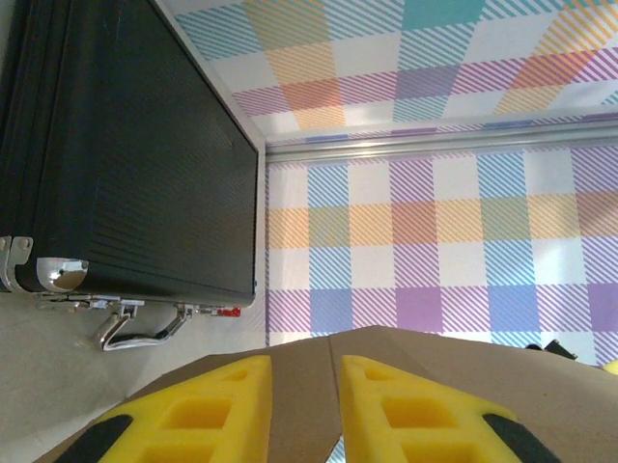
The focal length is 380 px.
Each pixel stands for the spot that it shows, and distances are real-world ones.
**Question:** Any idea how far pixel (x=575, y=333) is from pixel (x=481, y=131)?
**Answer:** Approx. 16.6 in

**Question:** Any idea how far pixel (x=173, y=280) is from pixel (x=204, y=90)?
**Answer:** Approx. 6.8 in

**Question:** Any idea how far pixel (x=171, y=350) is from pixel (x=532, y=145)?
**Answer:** Approx. 29.8 in

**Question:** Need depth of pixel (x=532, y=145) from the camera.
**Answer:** Approx. 29.6 in

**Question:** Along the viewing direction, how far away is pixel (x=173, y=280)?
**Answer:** Approx. 10.6 in

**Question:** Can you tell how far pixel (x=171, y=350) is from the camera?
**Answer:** Approx. 15.2 in

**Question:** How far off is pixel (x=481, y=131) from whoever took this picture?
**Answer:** Approx. 29.6 in

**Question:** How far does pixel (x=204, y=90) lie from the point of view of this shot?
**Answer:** Approx. 13.1 in

